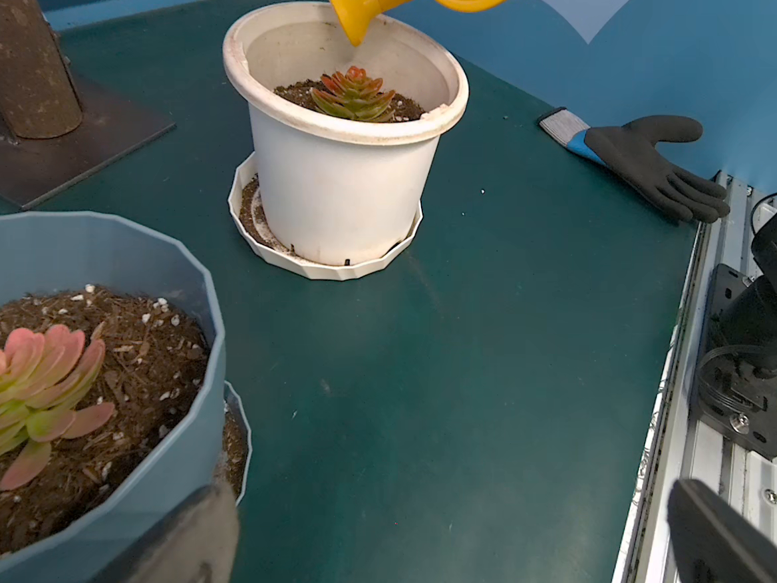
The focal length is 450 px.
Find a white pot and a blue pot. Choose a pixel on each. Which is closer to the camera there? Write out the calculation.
White pot: pixel (342, 176), depth ≈ 29.1 cm
Blue pot: pixel (100, 271), depth ≈ 21.5 cm
Compare the depths: 21.5 < 29.1
Answer: blue pot
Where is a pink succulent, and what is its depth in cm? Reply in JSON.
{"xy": [2, 389], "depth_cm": 16.6}
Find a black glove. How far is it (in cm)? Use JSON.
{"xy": [652, 160], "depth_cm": 54.3}
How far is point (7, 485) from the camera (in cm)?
15.8
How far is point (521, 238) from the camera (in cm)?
44.6
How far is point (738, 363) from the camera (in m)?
0.389
